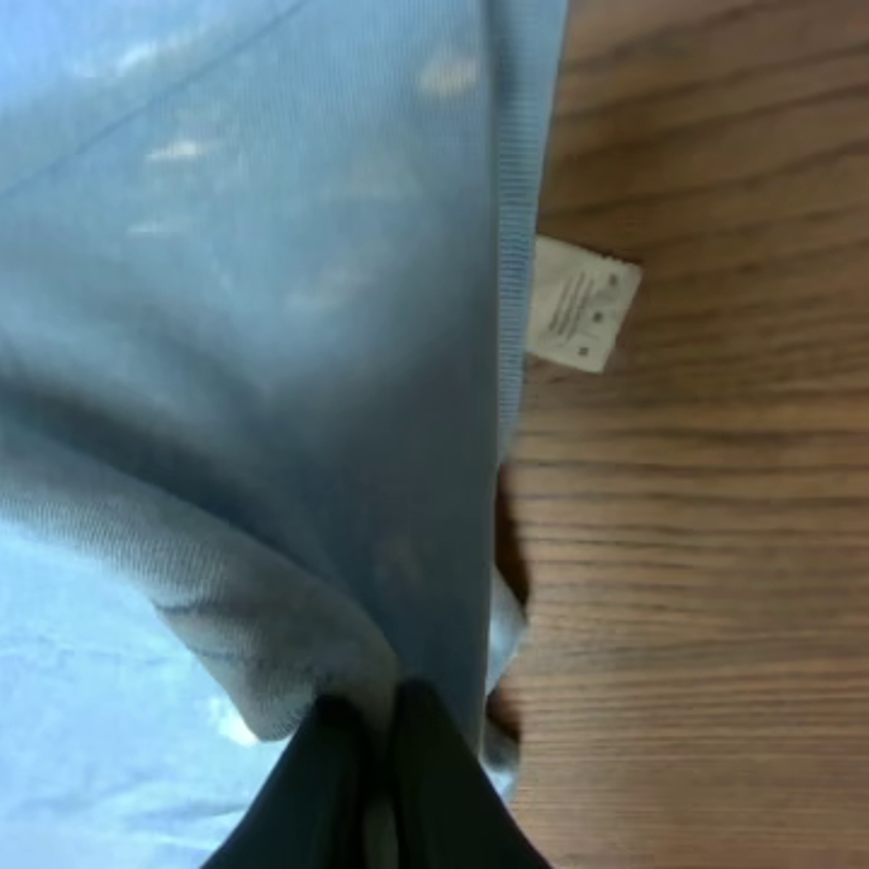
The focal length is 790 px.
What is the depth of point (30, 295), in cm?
19.2
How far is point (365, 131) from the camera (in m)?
0.164
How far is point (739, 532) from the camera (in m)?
0.192
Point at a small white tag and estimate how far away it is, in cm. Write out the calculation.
Pixel: (582, 307)
Edges: (555, 363), (591, 251)
Apparent size = √((591 - 555)² + (363 - 251)²) = 118 px
Physical size ≈ 2.7 cm
Distance from the camera = focal length · physical size / apparent size = 790 · 2.7 / 118 = 18.1 cm
